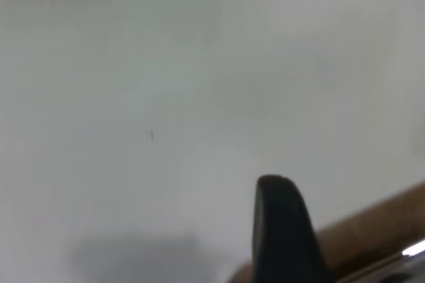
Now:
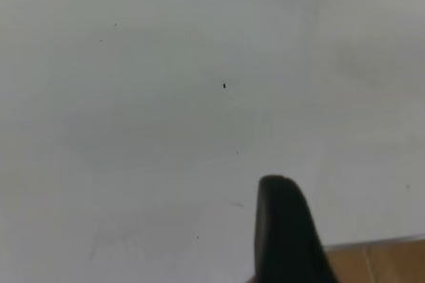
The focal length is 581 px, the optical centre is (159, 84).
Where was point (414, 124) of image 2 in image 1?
[314, 128]
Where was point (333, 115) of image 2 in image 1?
[248, 139]
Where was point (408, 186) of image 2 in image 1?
[320, 185]
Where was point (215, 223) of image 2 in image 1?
[176, 267]
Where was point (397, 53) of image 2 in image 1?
[289, 64]
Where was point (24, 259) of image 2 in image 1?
out of view
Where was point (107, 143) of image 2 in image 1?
[65, 226]
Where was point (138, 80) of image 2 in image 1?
[73, 157]
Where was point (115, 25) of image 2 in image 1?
[35, 107]
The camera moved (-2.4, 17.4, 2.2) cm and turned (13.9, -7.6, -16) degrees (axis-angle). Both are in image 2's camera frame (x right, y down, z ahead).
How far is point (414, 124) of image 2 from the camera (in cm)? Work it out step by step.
In image 1: (314, 128)
Lens distortion: small
With the camera's turn undone = (314, 128) rotated by (-13.9, 7.6, 16) degrees = (370, 337)
Parallax in y = 337 - 124 = 213 px
Pixels from centre = 337 - 84 = 253 px
Depth = (focal length * move down - pixels from centre * move ahead) / parallax = (581 * 17.4 - 253 * 2.2) / 213 = (10109.4 - 556.6) / 213 = 9552.8 / 213 = 44.8 cm
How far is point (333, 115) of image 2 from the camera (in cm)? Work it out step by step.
In image 1: (248, 139)
Lens distortion: small
With the camera's turn undone = (248, 139) rotated by (-13.9, 7.6, 16) degrees = (295, 326)
Parallax in y = 326 - 115 = 211 px
Pixels from centre = 326 - 84 = 242 px
Depth = (focal length * move down - pixels from centre * move ahead) / parallax = (581 * 17.4 - 242 * 2.2) / 211 = (10109.4 - 532.4) / 211 = 9577 / 211 = 45.4 cm
